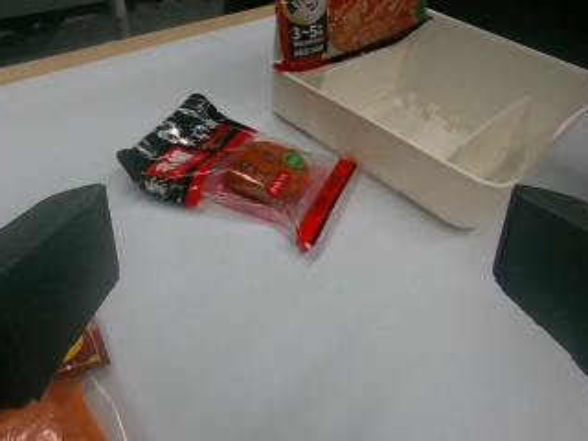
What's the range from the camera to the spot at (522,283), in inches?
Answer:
3.2
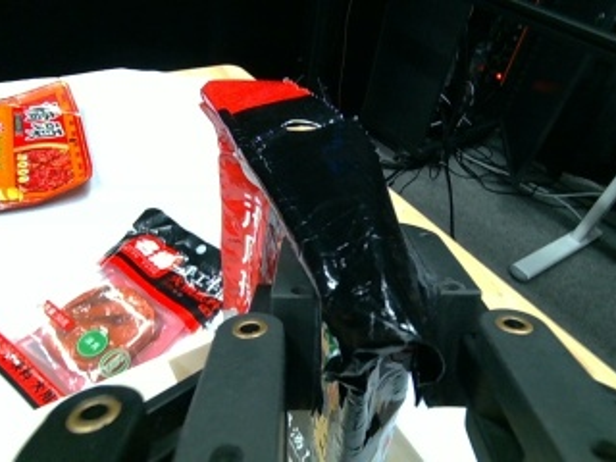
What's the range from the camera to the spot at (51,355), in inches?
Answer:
10.1
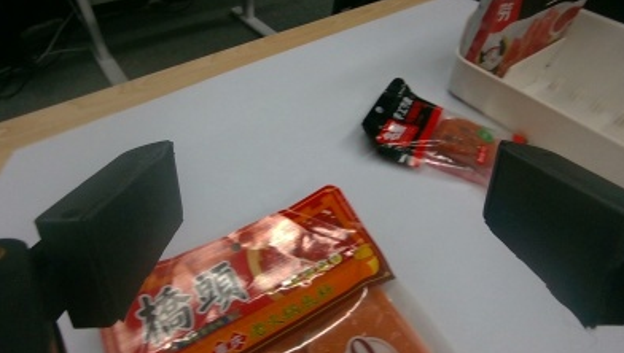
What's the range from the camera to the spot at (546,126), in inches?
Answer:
13.3
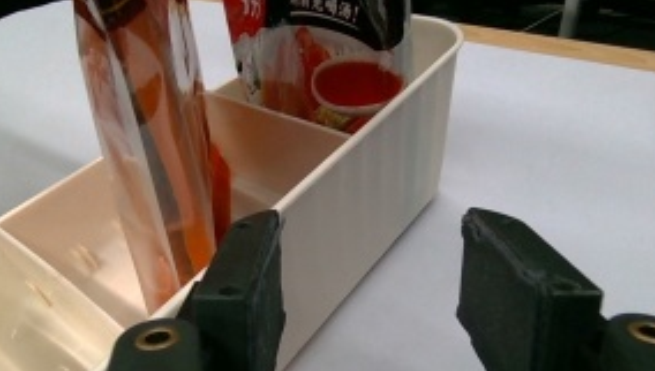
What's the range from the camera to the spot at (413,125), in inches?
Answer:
8.4
